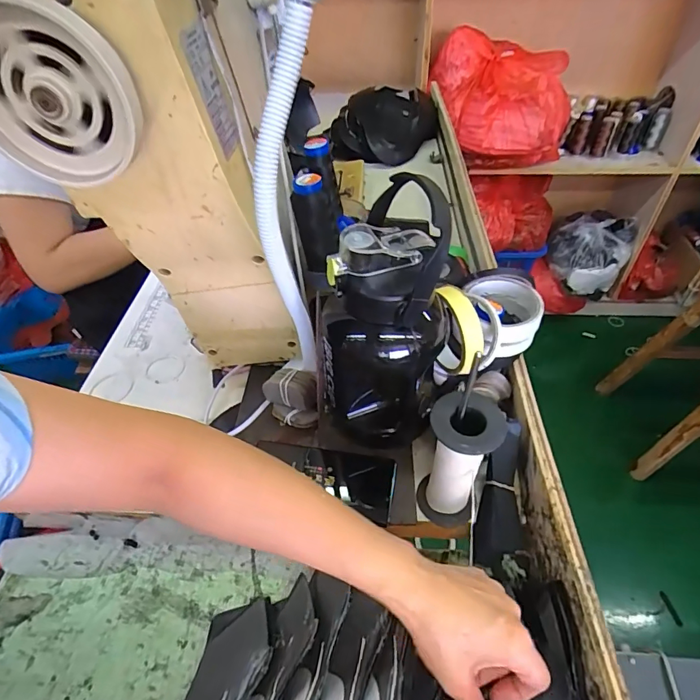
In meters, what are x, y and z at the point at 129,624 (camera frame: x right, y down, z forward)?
(-0.206, 0.256, 0.414)

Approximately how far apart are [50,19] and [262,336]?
337 millimetres

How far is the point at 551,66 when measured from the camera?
1403mm

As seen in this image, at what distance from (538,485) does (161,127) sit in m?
0.440

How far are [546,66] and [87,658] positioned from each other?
1788 millimetres

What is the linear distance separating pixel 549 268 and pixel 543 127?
1.836 feet

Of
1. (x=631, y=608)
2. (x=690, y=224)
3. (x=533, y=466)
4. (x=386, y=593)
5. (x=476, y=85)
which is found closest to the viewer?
(x=386, y=593)

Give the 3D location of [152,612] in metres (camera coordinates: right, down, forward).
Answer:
(-0.187, 0.249, 0.420)

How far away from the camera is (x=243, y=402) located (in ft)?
1.807

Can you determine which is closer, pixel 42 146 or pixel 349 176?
pixel 42 146

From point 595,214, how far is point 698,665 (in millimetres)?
1436

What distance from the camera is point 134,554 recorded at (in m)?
0.456

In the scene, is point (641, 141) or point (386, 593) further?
point (641, 141)

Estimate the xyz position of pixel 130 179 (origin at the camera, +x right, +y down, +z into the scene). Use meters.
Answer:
(-0.187, -0.145, 0.378)

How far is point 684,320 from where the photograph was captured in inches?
49.16

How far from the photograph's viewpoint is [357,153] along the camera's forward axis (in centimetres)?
104.8

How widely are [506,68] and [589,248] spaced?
676mm

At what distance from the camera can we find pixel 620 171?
4.779 ft

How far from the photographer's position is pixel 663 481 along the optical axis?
128.7 cm

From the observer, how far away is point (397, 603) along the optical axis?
0.299 meters

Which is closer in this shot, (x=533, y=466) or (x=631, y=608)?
(x=533, y=466)

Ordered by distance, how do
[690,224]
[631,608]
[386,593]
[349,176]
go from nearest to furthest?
[386,593]
[349,176]
[631,608]
[690,224]

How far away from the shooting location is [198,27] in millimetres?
342
